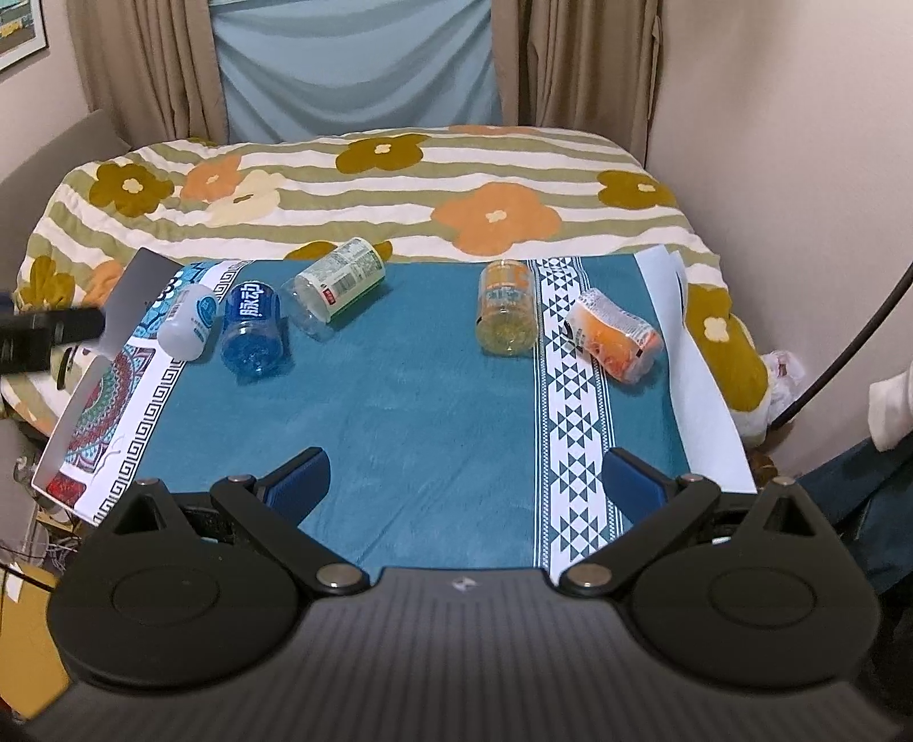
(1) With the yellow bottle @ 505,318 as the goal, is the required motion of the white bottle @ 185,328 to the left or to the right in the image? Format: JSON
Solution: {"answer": "right"}
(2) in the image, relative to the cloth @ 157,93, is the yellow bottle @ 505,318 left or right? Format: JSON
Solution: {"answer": "right"}
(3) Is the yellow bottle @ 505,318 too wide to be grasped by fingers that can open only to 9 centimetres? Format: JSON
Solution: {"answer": false}
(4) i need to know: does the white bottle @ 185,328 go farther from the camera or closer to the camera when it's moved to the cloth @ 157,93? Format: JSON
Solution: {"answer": "farther"}
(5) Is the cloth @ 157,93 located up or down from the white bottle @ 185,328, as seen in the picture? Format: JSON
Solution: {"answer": "up"}
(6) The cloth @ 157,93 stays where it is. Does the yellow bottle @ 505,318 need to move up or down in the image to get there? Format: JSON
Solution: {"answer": "up"}
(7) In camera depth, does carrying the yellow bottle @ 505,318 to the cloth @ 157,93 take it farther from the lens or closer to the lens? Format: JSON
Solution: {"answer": "farther"}
